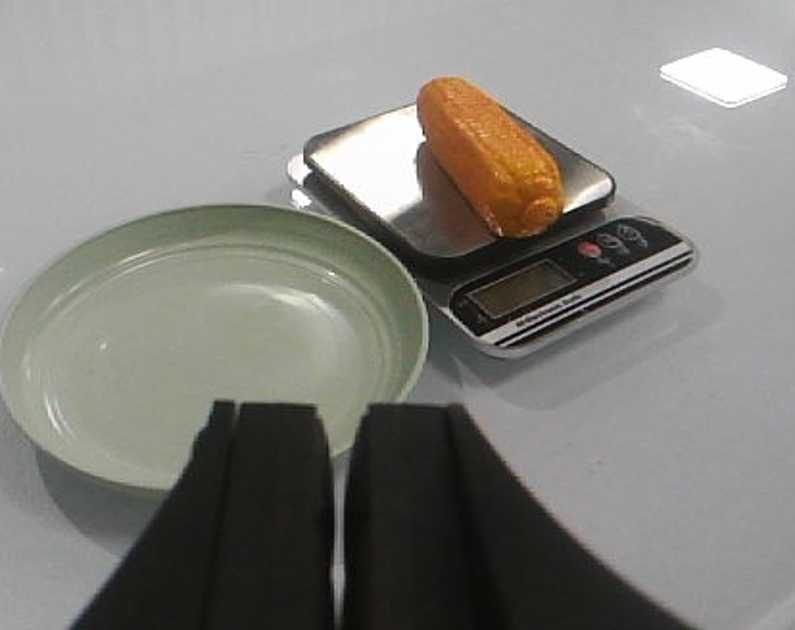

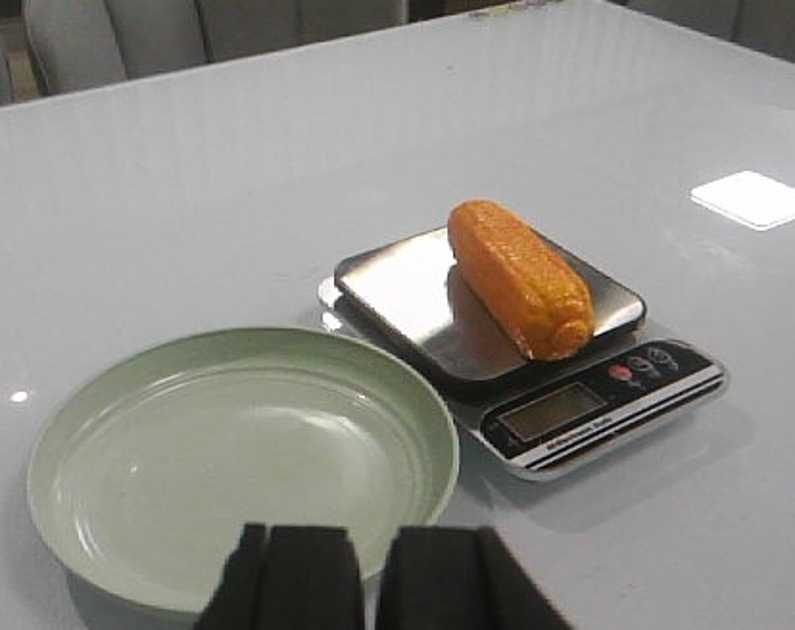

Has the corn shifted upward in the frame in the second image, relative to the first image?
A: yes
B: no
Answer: B
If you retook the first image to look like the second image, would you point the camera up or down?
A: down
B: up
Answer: B
